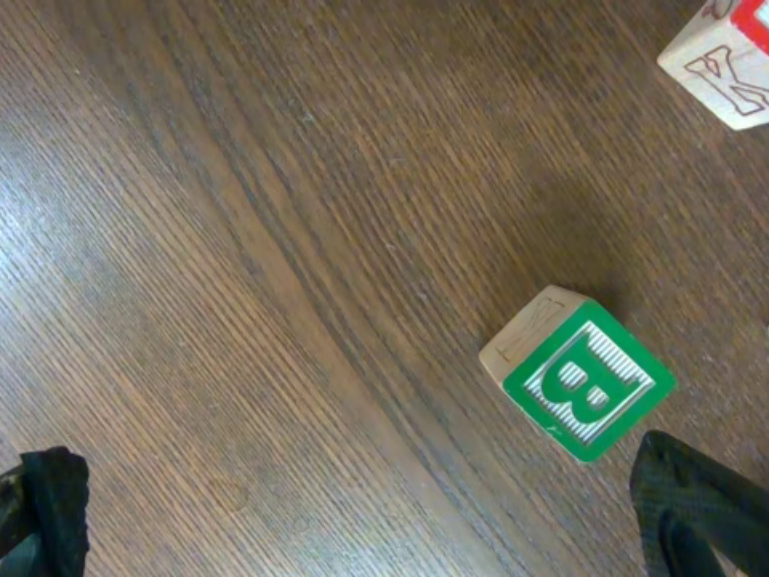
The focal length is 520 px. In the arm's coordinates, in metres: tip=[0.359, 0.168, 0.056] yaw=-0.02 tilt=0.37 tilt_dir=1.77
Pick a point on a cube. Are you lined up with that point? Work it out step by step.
Cube: at (564, 359)
Where the gripper would land: (365, 358)
Offset right in the picture ≈ 0.061 m
Offset up in the picture ≈ 0.007 m
Picture right, in the arm's axes = (cos(yaw), sin(yaw)) = (cos(-0.02), sin(-0.02)) = (1.000, -0.020)
Picture up, in the arm's axes = (-sin(yaw), cos(yaw)) = (0.020, 1.000)
Move = offset right × picture right + offset up × picture up = 0.061 × (1.000, -0.020) + 0.007 × (0.020, 1.000) = (0.061, 0.006) m
Goal = tip + move = (0.359, 0.168) + (0.061, 0.006) = (0.420, 0.174) m
Distance to move = √(0.061² + 0.006²) = 0.061 m
Lined up (within 0.02 m)? 0.061 ≥ 0.02, so no
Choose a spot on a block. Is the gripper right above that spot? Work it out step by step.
Block: at (761, 55)
Where the gripper would land: (365, 358)
Offset right in the picture ≈ 0.112 m
Offset up in the picture ≈ 0.095 m
Picture right, in the arm's axes = (cos(yaw), sin(yaw)) = (cos(-0.02), sin(-0.02)) = (1.000, -0.020)
Picture up, in the arm's axes = (-sin(yaw), cos(yaw)) = (0.020, 1.000)
Move = offset right × picture right + offset up × picture up = 0.112 × (1.000, -0.020) + 0.095 × (0.020, 1.000) = (0.114, 0.093) m
Goal = tip + move = (0.359, 0.168) + (0.114, 0.093) = (0.473, 0.261) m
Distance to move = √(0.114² + 0.093²) = 0.147 m
Lined up (within 0.02 m)? 0.147 ≥ 0.02, so no
